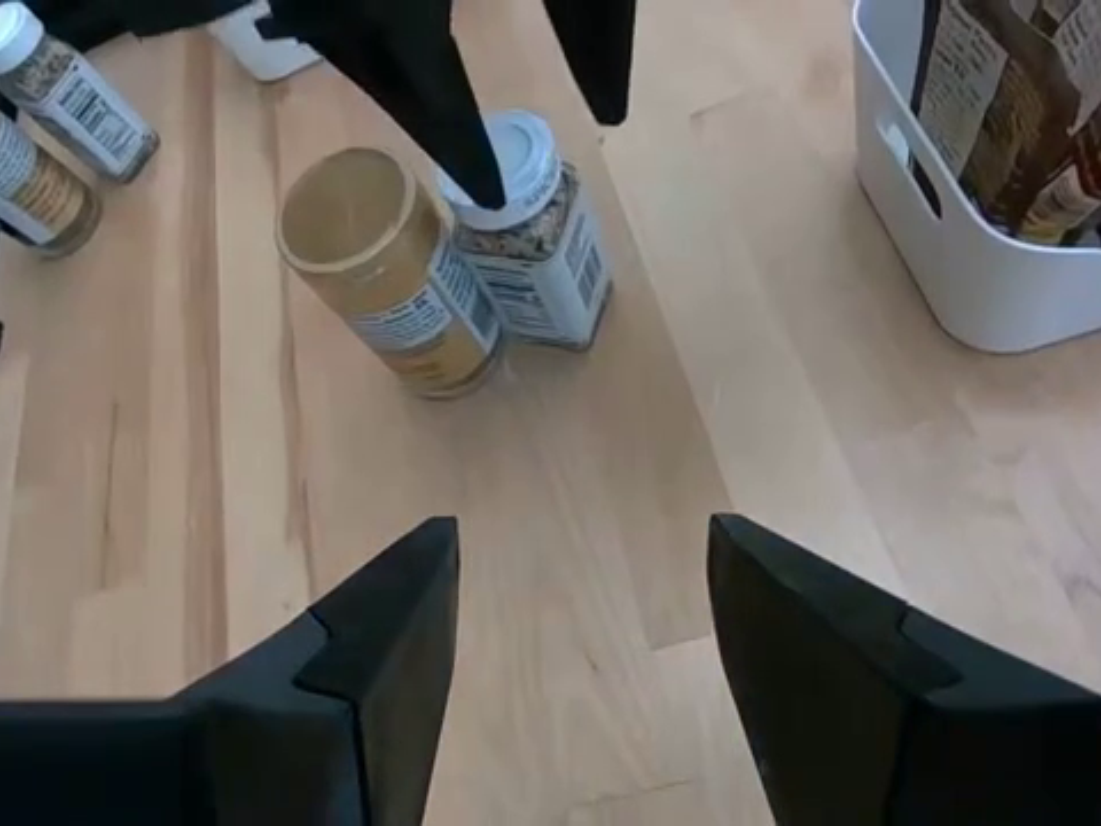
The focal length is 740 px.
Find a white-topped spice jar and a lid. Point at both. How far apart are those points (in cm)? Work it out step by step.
White-topped spice jar: at (526, 242), depth ~ 27.5 cm
Lid: at (521, 138), depth ~ 26.4 cm
Offset across the image ~ 3.4 cm
Depth offset = 27.5 - 26.4 = 1.1 cm
Straight-line distance = sqrt(offset across the image**2 + depth offset**2) = sqrt(3.4**2 + 1.1**2) = 3.6 cm
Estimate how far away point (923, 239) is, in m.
0.280
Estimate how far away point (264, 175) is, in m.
0.467
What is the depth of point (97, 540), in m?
0.388
